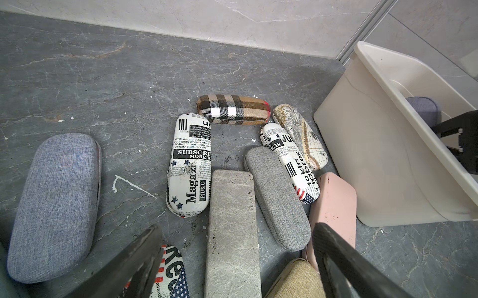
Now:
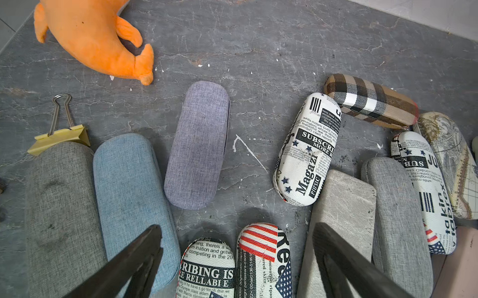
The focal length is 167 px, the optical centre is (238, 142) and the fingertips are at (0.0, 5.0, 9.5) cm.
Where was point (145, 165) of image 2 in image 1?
out of view
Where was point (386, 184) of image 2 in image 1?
[259, 167]
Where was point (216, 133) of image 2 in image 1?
[79, 181]
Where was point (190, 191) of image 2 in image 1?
[47, 256]
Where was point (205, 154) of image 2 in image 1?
[67, 207]
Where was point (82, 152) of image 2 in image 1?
out of view
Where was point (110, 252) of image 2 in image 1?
out of view
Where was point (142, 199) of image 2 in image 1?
out of view
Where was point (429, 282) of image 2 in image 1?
[305, 225]
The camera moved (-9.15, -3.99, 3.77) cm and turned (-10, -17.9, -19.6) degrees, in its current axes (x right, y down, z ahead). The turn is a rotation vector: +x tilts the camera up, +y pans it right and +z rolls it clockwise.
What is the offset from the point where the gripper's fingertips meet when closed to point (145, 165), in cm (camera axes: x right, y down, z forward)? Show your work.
Same point in image 1: out of view, so can't triangulate
Estimated depth ≈ 18.8 cm
Right of the camera = (x - centre x) * depth / focal length = (145 - 238) * 18.8 / 167 = -10.5 cm
Down from the camera = (y - centre y) * depth / focal length = (165 - 142) * 18.8 / 167 = 2.6 cm
Offset = (right, down, depth) - fingertips = (-10.5, 2.6, 18.8) - (0.0, 5.0, 9.5) = (-10.5, -2.4, 9.3) cm
Between the fingers? no
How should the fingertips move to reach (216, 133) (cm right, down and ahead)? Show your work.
Same point in image 1: (79, 181)
Lens distortion: small
With the camera's turn undone = (79, 181) rotated by (10, 17.9, 19.6) degrees = (158, 110)
Parallax in x = 158 - 216 = -58 px
Pixels from centre = 158 - 238 = -80 px
Depth = (focal length * move right - pixels from centre * move ahead) / parallax = (167 * (-9.15) - (-80) * 3.77) / (-58) = (-1528.05 - (-301.6)) / (-58) = -1226.45 / (-58) = 21.1 cm
Right of the camera = (x - centre x) * depth / focal length = (216 - 238) * 21.1 / 167 = -2.8 cm
Down from the camera = (y - centre y) * depth / focal length = (133 - 142) * 21.1 / 167 = -1.1 cm
Offset = (right, down, depth) - fingertips = (-2.8, -1.1, 21.1) - (0.0, 5.0, 9.5) = (-2.8, -6.1, 11.6) cm
Between the fingers? no
